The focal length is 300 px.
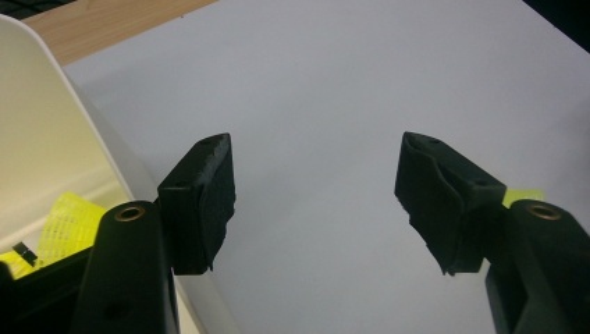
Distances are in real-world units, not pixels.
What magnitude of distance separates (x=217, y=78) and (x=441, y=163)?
0.271m

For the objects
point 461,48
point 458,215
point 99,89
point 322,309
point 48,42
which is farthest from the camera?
point 461,48

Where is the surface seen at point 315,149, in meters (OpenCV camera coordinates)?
(0.019, -0.017, 0.294)

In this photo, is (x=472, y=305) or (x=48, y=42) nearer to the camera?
(x=472, y=305)

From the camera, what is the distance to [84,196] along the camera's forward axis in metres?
0.249

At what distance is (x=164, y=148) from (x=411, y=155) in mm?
239

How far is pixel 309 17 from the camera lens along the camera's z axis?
354mm

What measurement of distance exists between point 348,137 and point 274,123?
7.5 cm

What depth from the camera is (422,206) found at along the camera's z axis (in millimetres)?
91

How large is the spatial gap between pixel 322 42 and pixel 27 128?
0.278m

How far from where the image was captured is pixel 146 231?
0.219 ft

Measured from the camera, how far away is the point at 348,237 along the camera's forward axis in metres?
0.267

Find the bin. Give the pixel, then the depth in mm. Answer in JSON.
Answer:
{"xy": [42, 139], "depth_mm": 204}

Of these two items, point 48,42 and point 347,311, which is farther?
point 48,42

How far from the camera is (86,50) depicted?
0.324 meters

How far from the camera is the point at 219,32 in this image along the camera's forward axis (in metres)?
0.331

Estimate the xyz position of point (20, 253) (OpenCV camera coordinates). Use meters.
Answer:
(-0.187, 0.059, 0.204)

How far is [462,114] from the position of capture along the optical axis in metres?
0.329
